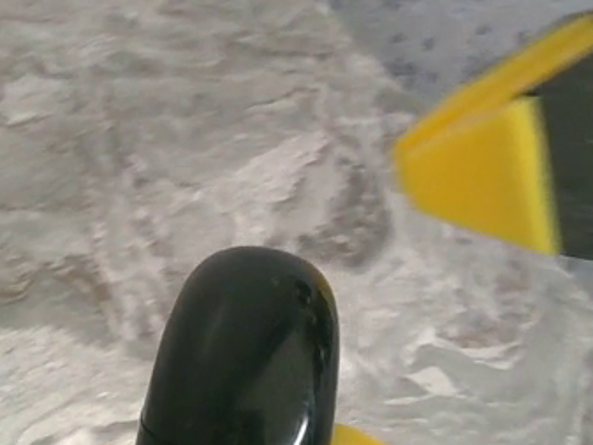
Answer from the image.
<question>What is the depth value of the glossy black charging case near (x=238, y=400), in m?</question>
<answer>0.069 m</answer>
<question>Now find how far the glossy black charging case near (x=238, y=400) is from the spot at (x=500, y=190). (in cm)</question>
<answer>9.3 cm</answer>
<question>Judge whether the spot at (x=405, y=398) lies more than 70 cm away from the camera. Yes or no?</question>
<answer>no</answer>
